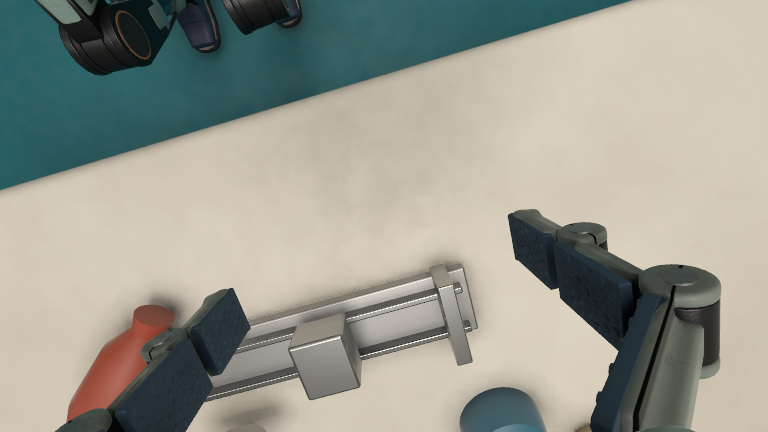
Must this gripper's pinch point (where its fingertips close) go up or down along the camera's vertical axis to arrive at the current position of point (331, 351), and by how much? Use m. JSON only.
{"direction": "down", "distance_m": 0.112}

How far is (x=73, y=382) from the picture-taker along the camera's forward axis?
0.424m

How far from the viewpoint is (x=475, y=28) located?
1.007 metres

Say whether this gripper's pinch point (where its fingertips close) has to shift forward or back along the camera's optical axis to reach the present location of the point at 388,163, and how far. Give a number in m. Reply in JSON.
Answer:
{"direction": "forward", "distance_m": 0.198}

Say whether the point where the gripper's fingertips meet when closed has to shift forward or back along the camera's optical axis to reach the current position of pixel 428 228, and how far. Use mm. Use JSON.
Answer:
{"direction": "forward", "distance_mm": 219}

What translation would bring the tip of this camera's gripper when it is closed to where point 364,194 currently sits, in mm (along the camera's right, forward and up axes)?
(-17, 206, 52)

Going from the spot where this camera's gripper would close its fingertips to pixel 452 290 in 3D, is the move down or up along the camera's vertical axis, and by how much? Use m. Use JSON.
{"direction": "down", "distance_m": 0.049}

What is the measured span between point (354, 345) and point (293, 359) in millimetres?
69

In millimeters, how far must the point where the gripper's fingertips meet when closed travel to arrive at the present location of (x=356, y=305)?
239

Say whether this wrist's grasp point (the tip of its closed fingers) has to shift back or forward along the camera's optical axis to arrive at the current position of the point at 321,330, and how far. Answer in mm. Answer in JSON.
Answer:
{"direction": "forward", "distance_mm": 193}

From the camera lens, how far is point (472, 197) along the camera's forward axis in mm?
380

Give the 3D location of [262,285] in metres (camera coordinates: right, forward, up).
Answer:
(-0.144, 0.399, -0.082)

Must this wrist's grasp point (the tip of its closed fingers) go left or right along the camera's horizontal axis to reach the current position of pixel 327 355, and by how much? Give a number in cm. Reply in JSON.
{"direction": "left", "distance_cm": 5.4}

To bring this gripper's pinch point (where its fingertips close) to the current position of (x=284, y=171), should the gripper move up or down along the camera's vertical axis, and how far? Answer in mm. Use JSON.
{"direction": "up", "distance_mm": 76}

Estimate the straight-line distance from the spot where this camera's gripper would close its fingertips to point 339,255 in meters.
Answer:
0.230

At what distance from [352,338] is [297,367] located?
6.6cm

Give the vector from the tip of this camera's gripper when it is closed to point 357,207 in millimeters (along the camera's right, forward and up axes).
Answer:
(-25, 210, 38)

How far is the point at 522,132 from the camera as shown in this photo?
1.190 feet

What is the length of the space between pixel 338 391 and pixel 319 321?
0.248 ft

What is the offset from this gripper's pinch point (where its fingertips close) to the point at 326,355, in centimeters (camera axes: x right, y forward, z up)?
(-5.5, 18.1, -11.6)
